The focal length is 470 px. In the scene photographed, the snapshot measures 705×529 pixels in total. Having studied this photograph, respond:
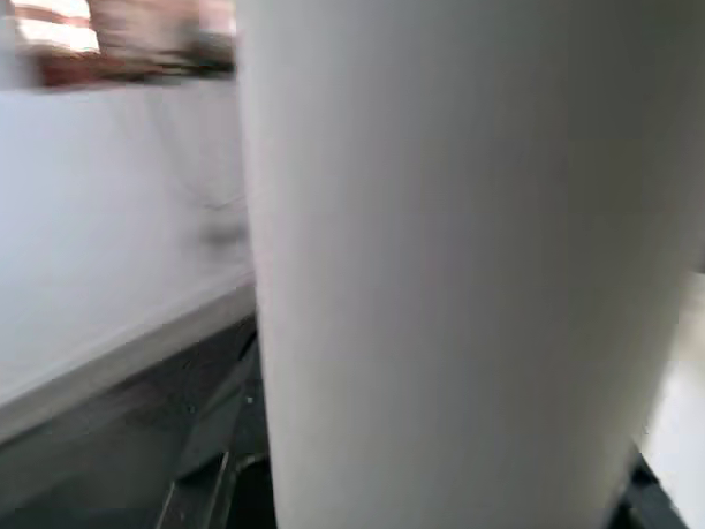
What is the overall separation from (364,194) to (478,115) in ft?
0.04

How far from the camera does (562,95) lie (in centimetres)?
4.5

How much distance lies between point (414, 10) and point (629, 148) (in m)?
0.03

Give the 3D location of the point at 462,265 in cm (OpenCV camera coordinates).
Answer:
(1.2, 0.0, 5.1)

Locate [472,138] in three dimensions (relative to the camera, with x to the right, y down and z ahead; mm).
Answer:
(12, -13, 47)

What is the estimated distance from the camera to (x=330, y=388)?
6.0cm

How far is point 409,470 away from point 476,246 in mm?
33

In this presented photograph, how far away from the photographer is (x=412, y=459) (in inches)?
2.45

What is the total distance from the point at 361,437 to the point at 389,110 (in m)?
0.04

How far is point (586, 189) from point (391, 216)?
20 millimetres

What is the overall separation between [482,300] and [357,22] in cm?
3.2

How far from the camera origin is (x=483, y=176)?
48 mm

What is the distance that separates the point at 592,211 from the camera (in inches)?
1.90

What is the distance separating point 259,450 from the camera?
65mm

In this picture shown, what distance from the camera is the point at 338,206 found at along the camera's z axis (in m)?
0.05

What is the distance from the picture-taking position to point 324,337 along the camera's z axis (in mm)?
58

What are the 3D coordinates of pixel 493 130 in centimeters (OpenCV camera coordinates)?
(1.4, -1.3, 4.6)

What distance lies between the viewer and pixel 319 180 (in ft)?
0.17
